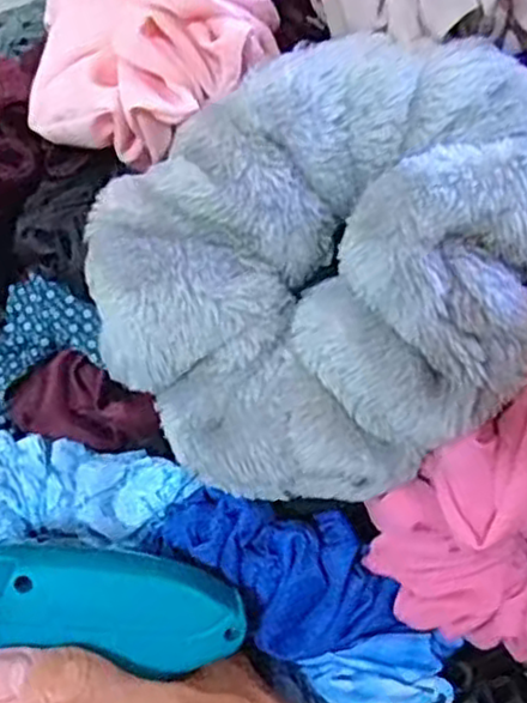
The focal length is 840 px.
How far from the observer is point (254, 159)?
9.78 inches

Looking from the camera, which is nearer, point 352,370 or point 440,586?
point 352,370

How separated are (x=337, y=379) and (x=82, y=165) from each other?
0.15 m

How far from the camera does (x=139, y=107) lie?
10.53 inches

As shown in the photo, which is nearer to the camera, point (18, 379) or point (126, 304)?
point (126, 304)

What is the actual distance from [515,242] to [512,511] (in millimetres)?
75

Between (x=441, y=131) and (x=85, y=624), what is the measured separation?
17.7 cm

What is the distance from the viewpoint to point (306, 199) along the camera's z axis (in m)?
0.25

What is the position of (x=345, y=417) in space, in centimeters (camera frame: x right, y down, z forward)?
(2.4, 2.0, 24.1)

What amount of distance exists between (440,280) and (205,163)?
7.8 centimetres

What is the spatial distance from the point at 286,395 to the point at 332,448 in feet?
0.07

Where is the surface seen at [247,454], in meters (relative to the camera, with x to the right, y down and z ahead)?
(-0.005, 0.031, 0.247)

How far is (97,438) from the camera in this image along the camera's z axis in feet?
1.12

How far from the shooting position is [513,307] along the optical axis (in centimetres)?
22.8

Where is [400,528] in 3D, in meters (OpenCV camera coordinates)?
(0.042, 0.055, 0.253)

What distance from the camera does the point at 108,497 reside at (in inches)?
12.03

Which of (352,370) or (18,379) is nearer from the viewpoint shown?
(352,370)

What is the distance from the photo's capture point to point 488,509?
237 mm

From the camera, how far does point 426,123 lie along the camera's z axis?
0.814ft

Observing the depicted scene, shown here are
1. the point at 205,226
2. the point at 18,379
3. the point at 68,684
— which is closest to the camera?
the point at 68,684

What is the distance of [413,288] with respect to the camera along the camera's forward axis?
0.23m

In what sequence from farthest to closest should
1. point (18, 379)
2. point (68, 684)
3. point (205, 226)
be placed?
point (18, 379), point (205, 226), point (68, 684)
